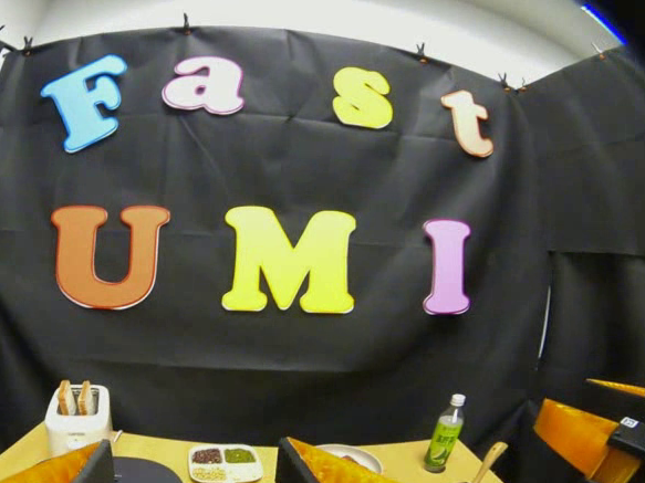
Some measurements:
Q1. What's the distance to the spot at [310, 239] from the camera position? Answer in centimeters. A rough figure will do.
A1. About 89 cm.

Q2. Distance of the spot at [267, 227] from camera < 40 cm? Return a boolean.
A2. False

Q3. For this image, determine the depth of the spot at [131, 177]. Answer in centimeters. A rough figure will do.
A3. About 79 cm.

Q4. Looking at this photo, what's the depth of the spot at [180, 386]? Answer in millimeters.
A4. About 729 mm.

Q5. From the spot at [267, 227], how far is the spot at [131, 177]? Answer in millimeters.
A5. About 375 mm.

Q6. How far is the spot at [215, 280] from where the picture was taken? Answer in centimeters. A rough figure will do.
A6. About 81 cm.

